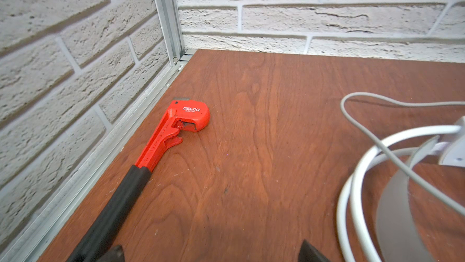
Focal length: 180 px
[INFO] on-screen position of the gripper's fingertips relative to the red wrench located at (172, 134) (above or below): Below
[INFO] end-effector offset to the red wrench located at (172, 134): Left: 46 millimeters, up: 8 millimeters, forward: 139 millimeters
